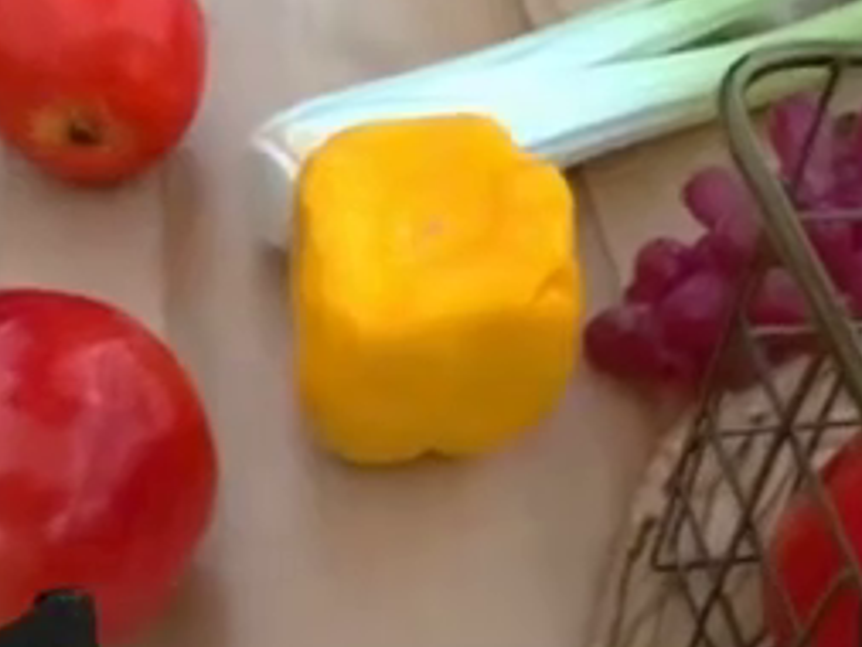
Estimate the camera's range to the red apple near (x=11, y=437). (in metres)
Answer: Approximately 0.209 m.
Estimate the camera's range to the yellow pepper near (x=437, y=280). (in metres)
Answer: Approximately 0.239 m.
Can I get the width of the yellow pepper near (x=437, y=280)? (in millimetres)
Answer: roughly 63 mm
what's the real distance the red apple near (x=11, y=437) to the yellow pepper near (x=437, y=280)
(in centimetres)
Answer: Around 9.3 cm, point to point.
